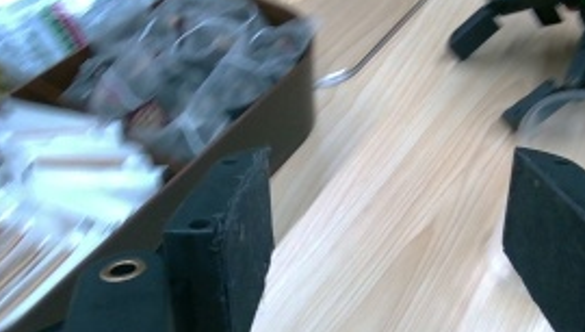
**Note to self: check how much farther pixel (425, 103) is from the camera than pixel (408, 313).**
9.9 centimeters.

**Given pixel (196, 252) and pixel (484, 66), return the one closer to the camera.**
Pixel (196, 252).

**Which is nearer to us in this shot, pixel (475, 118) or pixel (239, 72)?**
Pixel (239, 72).

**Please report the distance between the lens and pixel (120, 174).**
24.0 centimeters.

